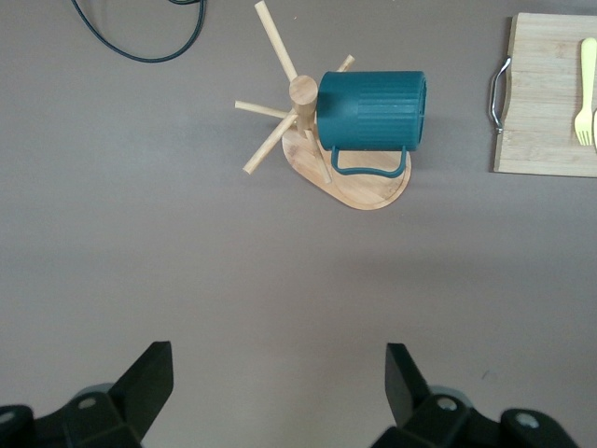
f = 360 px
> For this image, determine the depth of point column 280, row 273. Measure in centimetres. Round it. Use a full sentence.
Point column 280, row 273 lies at roughly 62 cm from the camera.
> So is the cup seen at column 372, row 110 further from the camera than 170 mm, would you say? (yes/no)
yes
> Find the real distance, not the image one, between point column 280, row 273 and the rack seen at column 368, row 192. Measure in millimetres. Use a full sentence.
Measured in 3D, the distance from point column 280, row 273 to the rack seen at column 368, row 192 is 202 mm.
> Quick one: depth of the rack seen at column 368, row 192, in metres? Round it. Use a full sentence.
The camera sees the rack seen at column 368, row 192 at a depth of 0.59 m.
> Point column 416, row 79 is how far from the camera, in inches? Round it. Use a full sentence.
Measured from the camera, point column 416, row 79 is 13 in away.
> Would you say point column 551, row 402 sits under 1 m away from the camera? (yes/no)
yes
